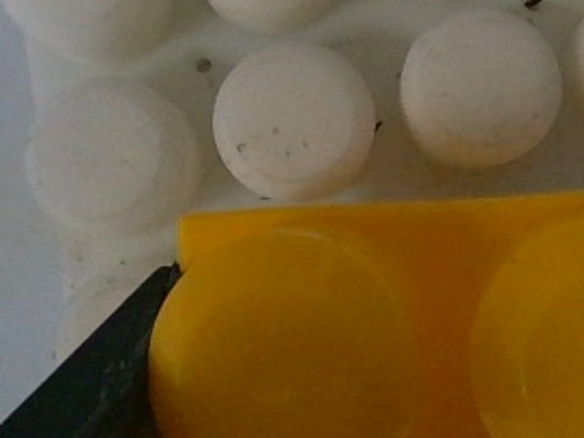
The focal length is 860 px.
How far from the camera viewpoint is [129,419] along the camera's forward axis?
80 millimetres

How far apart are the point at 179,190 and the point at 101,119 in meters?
0.017

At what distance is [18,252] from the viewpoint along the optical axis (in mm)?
166

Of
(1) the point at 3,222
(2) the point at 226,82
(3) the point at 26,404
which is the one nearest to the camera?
(3) the point at 26,404

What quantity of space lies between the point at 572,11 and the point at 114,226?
0.287 ft

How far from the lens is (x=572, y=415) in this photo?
75 mm

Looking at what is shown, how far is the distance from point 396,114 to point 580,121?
3.2 cm

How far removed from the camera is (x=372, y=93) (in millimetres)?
151

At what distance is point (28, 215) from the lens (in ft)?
0.544

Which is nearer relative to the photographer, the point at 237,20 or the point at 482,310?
the point at 482,310

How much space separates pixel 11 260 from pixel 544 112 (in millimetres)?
101

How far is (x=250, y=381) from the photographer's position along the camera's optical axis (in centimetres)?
8.0

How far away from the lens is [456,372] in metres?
0.091

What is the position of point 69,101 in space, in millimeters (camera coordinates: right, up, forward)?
(-37, 20, 145)

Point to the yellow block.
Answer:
(441, 275)

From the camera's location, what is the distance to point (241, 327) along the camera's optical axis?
80 millimetres

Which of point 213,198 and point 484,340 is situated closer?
point 484,340

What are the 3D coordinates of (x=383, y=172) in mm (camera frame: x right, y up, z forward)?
(16, 8, 149)
